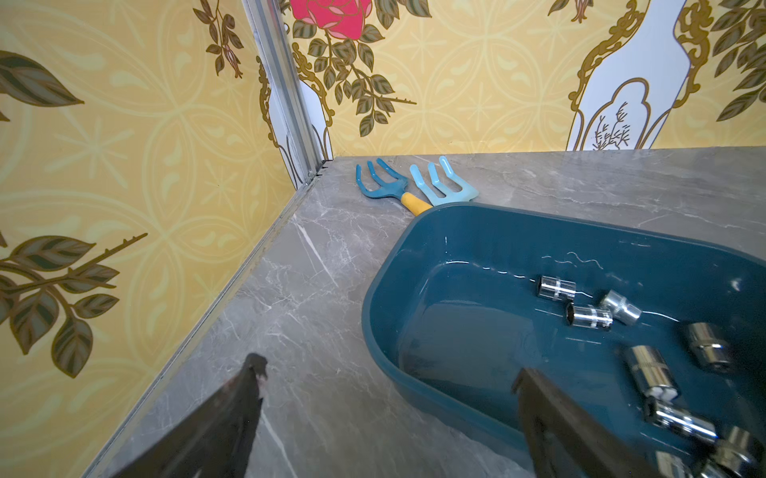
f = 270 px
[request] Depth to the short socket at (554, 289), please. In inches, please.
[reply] approx. 9.0 inches
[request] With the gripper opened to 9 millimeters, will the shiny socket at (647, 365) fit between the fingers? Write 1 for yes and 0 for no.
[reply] 0
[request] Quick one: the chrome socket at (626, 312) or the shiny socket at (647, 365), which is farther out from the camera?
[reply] the chrome socket
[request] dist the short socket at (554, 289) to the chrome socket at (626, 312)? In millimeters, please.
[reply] approx. 49 millimeters
